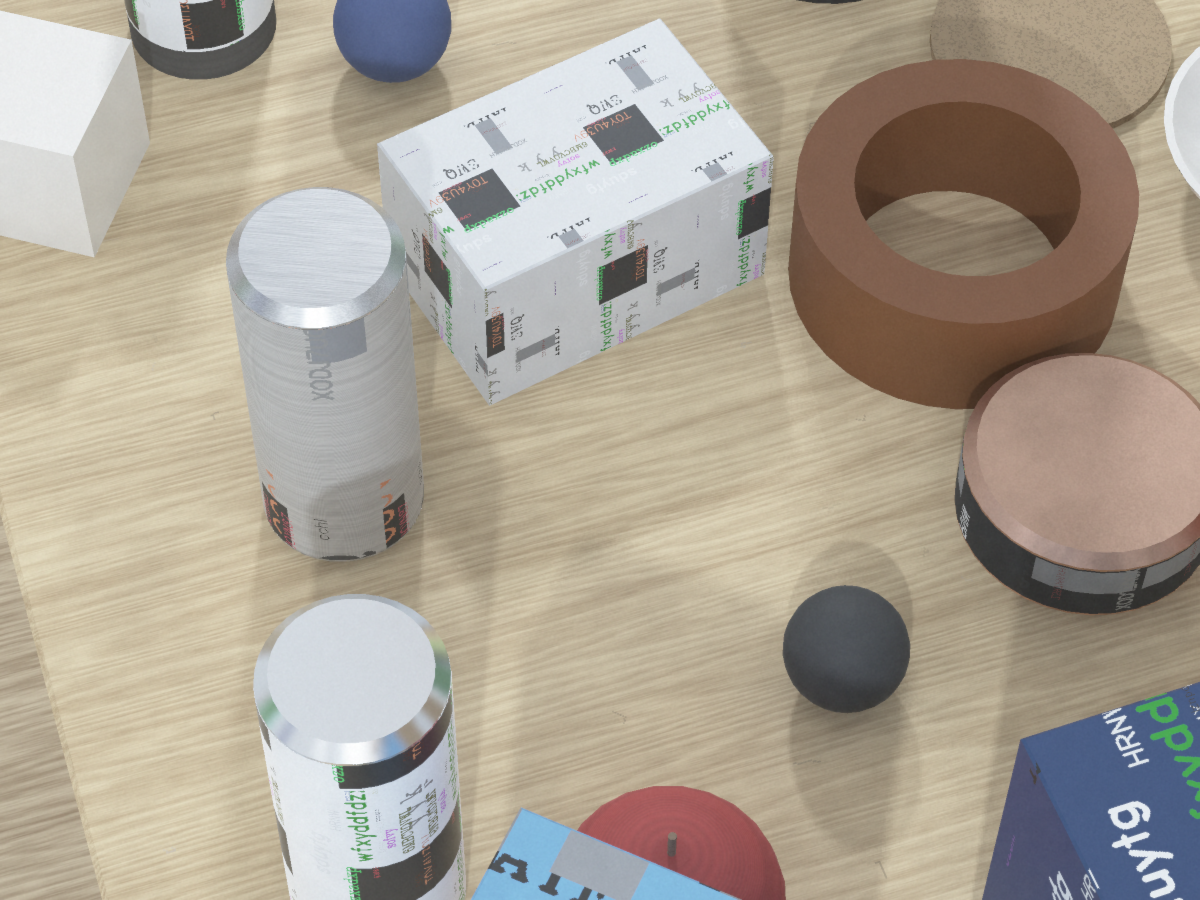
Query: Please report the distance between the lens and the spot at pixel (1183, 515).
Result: roughly 959 millimetres
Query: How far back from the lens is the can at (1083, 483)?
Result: roughly 966 millimetres
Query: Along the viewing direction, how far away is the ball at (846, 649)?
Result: roughly 928 millimetres
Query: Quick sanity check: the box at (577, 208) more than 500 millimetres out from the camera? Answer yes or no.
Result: yes
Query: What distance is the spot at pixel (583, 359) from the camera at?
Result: roughly 1034 millimetres
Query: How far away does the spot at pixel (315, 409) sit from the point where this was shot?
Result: roughly 914 millimetres
